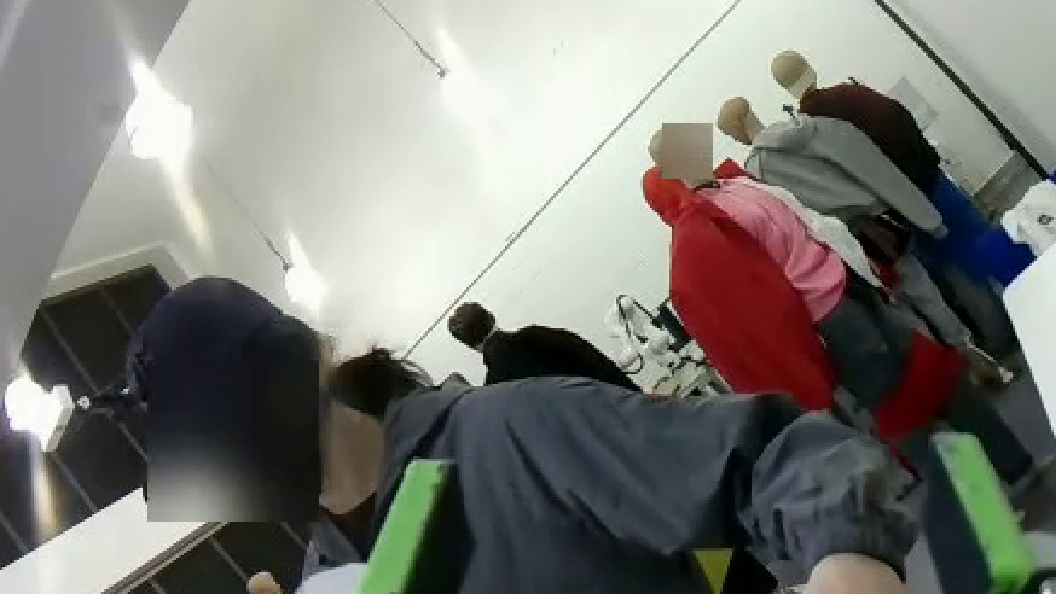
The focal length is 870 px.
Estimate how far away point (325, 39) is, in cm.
566.5
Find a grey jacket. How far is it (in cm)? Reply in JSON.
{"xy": [820, 158], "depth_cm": 318.0}
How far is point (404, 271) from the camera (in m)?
5.957
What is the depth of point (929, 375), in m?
2.364
